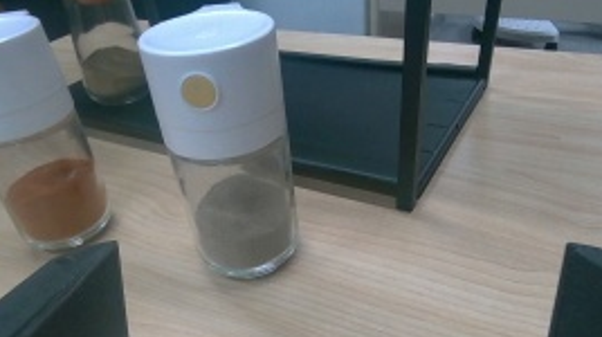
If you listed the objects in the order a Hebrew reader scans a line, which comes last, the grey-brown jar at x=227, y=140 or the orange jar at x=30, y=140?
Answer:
the orange jar
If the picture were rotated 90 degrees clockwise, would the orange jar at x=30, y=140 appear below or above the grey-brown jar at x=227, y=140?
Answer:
above
